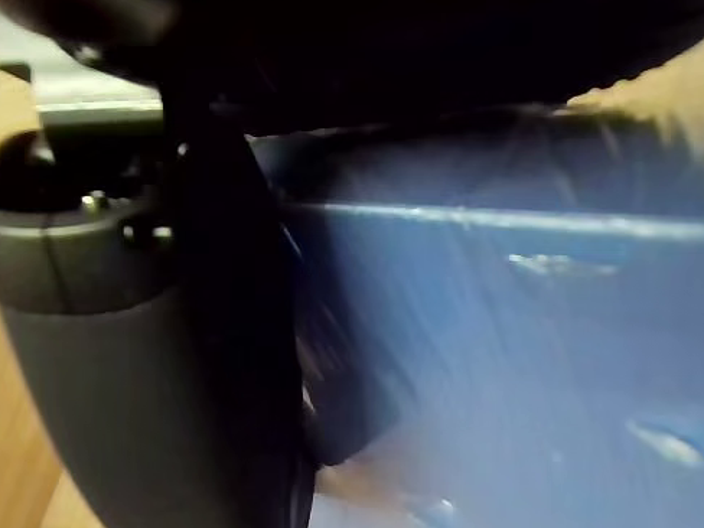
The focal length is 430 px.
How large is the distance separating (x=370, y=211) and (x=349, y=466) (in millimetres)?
59

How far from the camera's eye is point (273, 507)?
0.070 metres

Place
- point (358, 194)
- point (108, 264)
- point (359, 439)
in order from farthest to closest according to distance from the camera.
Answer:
point (359, 439) → point (358, 194) → point (108, 264)

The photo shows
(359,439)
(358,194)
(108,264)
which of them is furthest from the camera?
(359,439)

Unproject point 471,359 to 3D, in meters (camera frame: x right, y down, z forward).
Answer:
(0.019, 0.015, 0.067)

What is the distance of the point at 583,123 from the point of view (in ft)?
0.202

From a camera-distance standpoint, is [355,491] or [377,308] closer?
[377,308]

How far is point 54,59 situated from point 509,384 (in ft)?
0.237

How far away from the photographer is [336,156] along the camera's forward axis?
0.244ft

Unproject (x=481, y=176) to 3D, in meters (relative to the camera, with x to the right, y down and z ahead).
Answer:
(0.018, -0.012, 0.061)

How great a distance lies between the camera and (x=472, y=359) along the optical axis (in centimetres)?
6.7

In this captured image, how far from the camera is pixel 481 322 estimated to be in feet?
0.208

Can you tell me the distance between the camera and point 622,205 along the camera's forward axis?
5.2 cm

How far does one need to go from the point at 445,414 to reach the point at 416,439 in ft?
0.033

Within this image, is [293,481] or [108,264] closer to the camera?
[108,264]

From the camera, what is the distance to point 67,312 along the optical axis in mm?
48

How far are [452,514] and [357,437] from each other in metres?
0.025

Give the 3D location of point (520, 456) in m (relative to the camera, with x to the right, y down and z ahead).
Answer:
(0.028, 0.032, 0.073)

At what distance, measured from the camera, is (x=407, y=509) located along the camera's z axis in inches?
3.70

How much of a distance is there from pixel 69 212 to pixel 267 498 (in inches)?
2.00

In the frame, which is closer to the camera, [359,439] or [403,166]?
[403,166]

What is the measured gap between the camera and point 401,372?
0.245ft

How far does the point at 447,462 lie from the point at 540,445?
1.9cm
